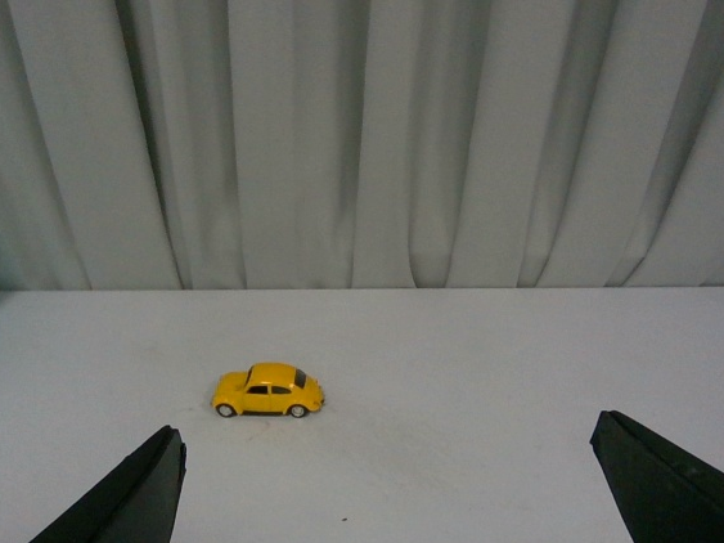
Say whether the yellow beetle toy is left of the gripper. (yes/no)
yes
How far forward along the approach axis does the yellow beetle toy sit relative to the gripper's fingertips in inches? Roughly is fine. Just the number.
11
